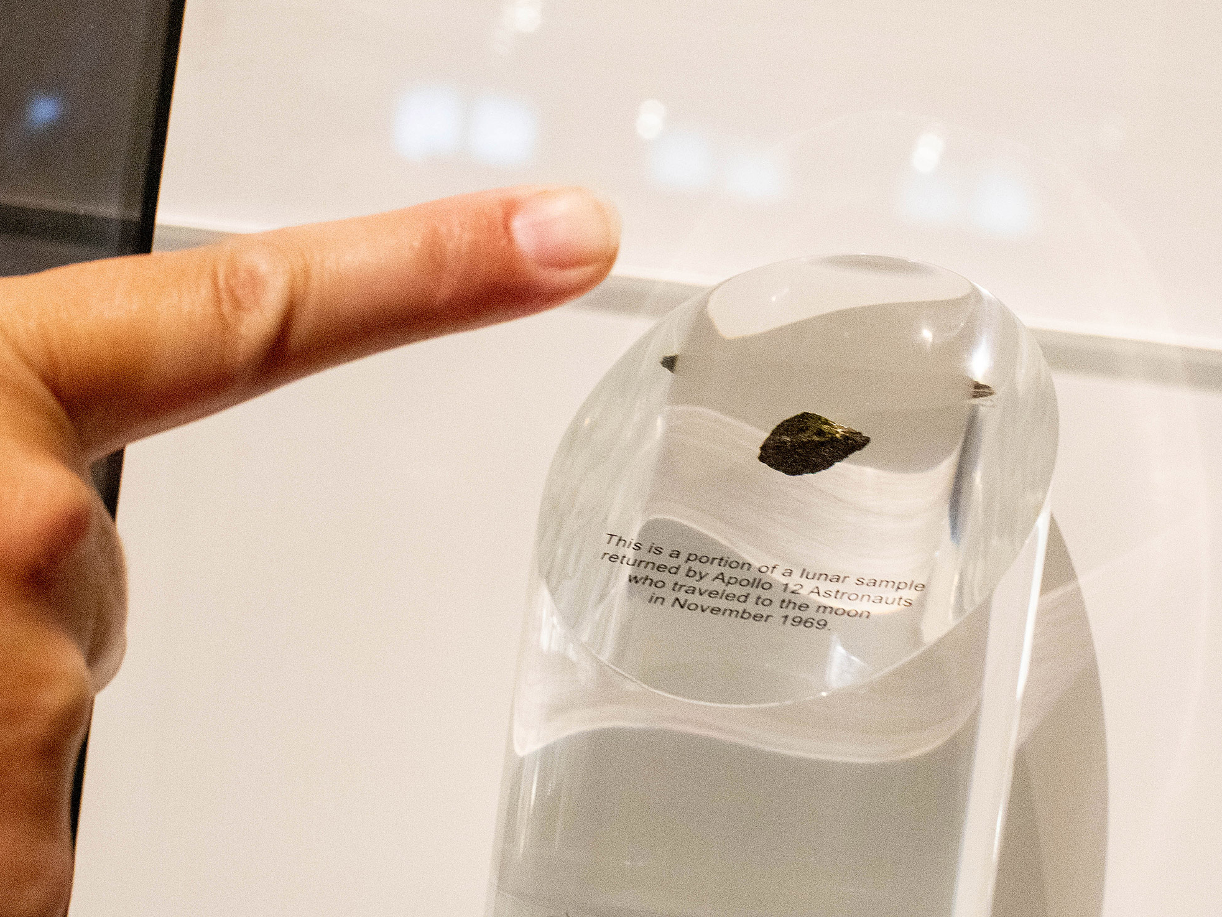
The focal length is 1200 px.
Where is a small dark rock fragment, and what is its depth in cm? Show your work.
Pixel: (809, 445)
Edges: (759, 451), (870, 438)
Apparent size = √((870 − 759)² + (451 − 438)²) = 112 px
Actual size ≈ 1.6 cm
Depth = focal length × actual size / apparent size = 1200 × 1.6 / 112 = 17.1 cm
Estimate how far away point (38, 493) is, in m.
0.121
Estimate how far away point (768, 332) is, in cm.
17.9
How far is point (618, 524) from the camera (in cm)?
18.0
